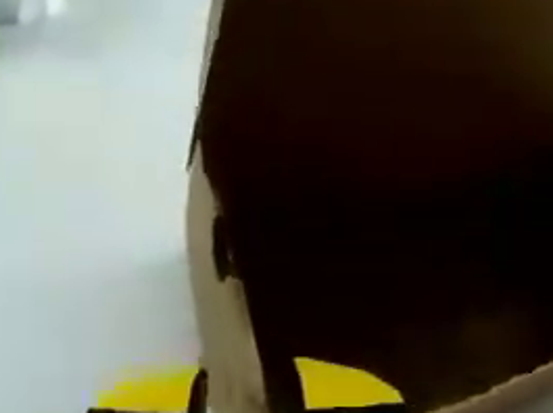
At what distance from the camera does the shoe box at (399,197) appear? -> around 11.1 in
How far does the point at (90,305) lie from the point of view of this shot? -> around 8.7 in
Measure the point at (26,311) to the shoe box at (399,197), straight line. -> around 9.3 in
